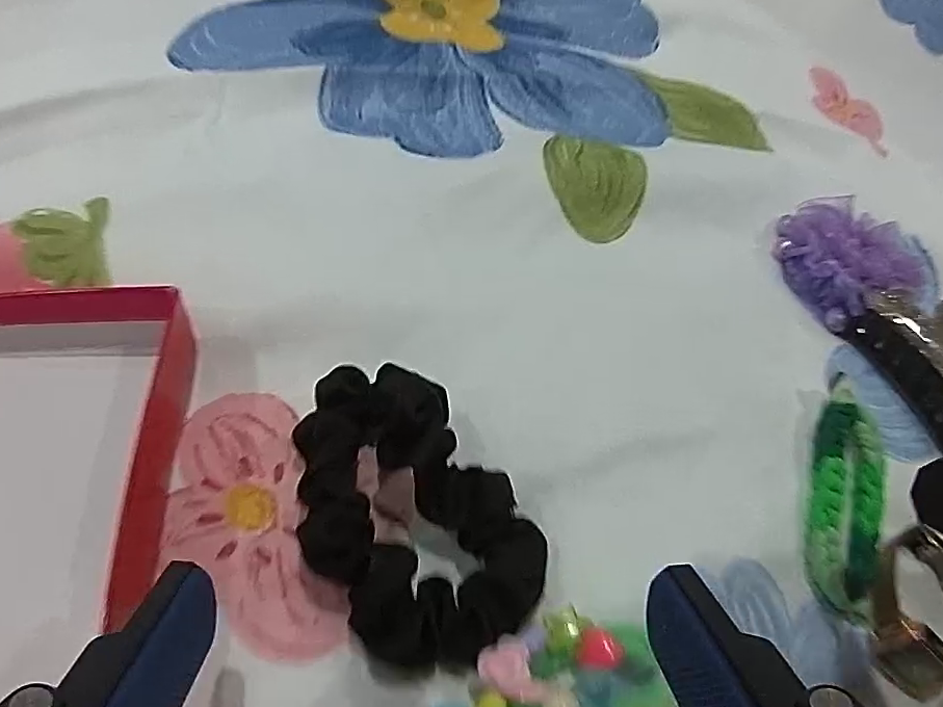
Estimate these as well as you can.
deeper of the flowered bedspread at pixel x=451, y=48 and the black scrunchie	flowered bedspread
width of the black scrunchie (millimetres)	50
